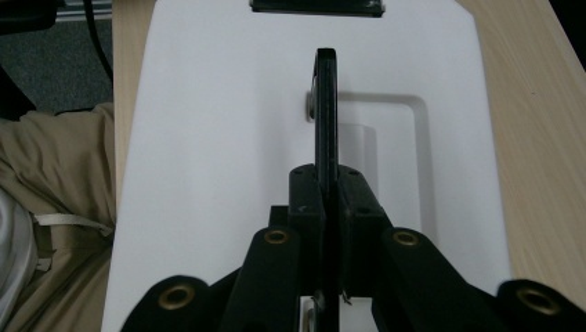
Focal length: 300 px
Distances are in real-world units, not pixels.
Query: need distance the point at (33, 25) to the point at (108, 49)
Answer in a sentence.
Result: That's roughly 33.9 in.
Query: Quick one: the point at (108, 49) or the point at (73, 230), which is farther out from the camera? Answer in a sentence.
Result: The point at (108, 49) is more distant.
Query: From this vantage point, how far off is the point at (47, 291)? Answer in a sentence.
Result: It's about 13.7 in away.
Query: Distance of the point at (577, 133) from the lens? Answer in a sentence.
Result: The camera is 14.8 in from the point at (577, 133).
